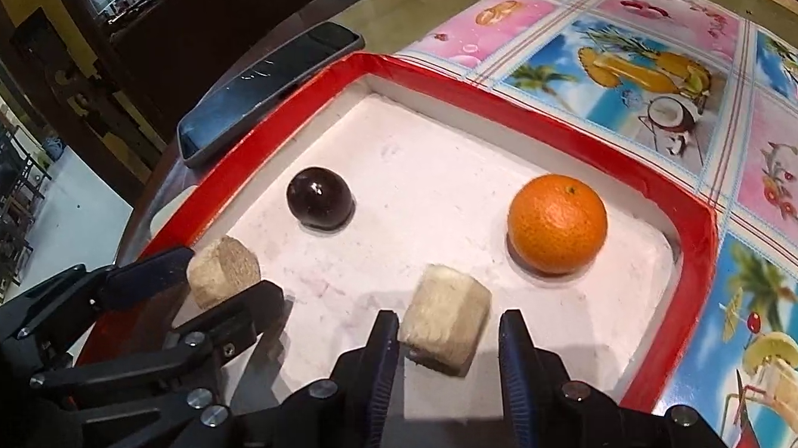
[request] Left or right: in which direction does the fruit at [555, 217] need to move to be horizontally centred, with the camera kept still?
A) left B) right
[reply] A)
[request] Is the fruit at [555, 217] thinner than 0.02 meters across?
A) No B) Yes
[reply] A)
